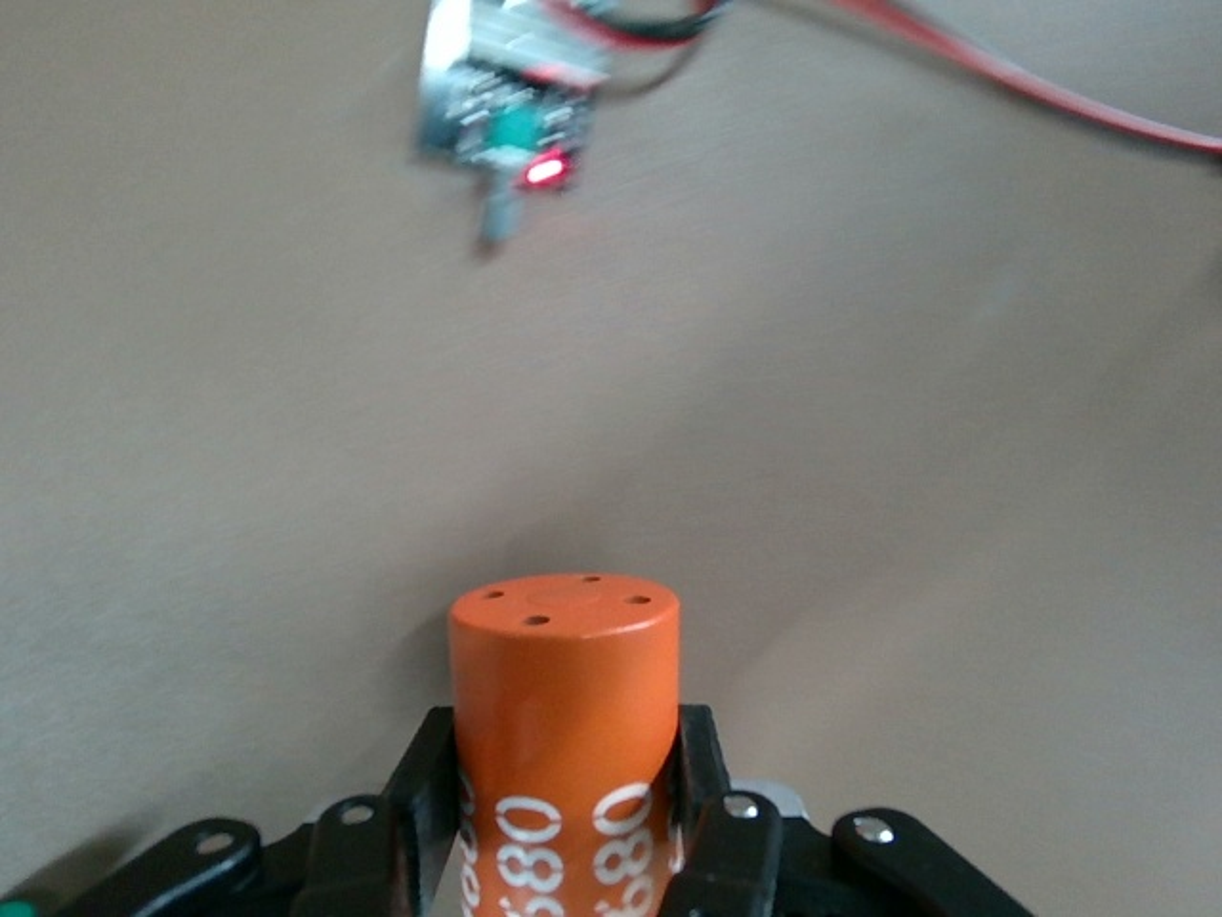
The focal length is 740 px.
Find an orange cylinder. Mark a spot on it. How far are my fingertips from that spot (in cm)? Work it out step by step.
Where the fingertips would meet: at (570, 746), depth ≈ 16.4 cm
Orange cylinder: at (562, 660), depth ≈ 12.1 cm
Ahead = object depth - fingertip depth = 12.1 - 16.4 = -4.3 cm
Right of the fingertips ≈ 0.1 cm
Down from the fingertips ≈ -3.1 cm
Total distance = √(ahead² + right² + down²) = √((-4.3)² + 0.1² + (-3.1)²) = 5.3 cm
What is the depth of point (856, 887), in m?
0.10
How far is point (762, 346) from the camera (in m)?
0.18
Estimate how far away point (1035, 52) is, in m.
0.19
